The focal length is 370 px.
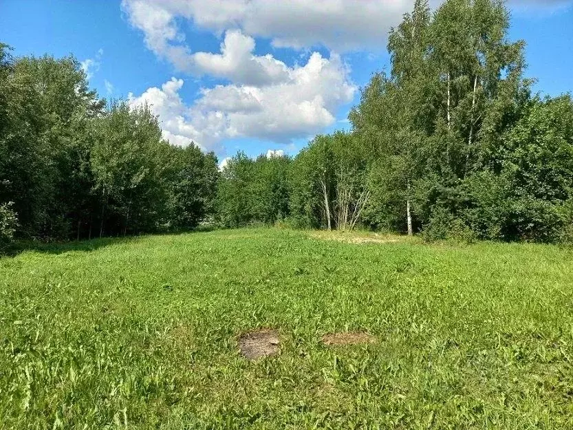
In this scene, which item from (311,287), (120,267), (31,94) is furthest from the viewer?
(31,94)

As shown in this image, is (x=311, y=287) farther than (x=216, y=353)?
Yes

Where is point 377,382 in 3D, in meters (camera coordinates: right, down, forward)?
(1.15, 2.10, 4.58)

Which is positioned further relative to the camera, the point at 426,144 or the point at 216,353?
the point at 426,144

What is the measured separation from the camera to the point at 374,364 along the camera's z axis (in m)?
4.99

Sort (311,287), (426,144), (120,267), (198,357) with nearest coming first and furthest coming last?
(198,357) → (311,287) → (120,267) → (426,144)

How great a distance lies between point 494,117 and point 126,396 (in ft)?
76.2

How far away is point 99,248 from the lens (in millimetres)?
17312

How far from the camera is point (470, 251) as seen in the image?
15.2 meters

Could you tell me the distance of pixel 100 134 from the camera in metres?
26.2

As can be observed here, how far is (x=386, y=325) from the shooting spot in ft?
21.2

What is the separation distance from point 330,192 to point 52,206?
24588 mm

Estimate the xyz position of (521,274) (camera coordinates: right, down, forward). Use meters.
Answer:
(6.39, 1.61, 9.93)

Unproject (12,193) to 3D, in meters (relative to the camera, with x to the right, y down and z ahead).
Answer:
(-13.82, -1.07, 18.41)

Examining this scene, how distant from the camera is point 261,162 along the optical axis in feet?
165

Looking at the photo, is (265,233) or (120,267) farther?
(265,233)

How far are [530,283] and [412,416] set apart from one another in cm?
666

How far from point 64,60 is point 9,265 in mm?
29243

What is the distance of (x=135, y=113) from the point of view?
35.7m

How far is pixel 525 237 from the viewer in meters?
20.7

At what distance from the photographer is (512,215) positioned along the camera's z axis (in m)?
20.4

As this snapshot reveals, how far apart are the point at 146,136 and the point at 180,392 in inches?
1325

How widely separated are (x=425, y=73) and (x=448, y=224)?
10188mm
